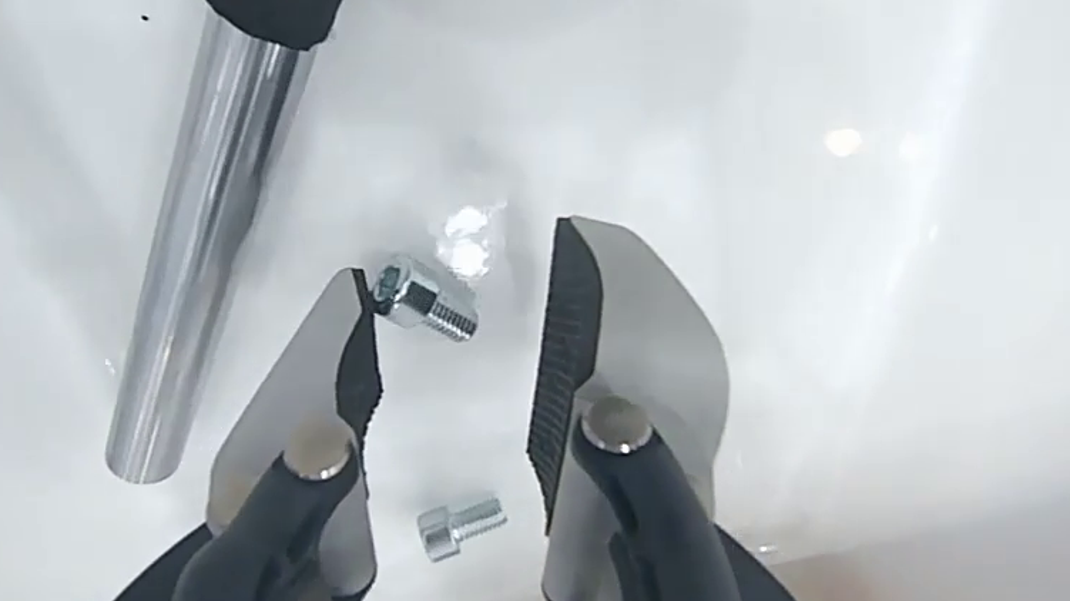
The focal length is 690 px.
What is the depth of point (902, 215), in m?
0.145
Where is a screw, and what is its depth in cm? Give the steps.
Location: (443, 529)
Edges: (422, 539), (503, 512)
Apparent size = sqrt((503 - 422)^2 + (539 - 512)^2) = 85 px
Physical size: about 2.5 cm
Distance from the camera = focal length * physical size / apparent size = 690 * 2.5 / 85 = 20.3 cm
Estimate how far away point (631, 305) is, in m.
0.101
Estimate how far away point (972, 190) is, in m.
0.142
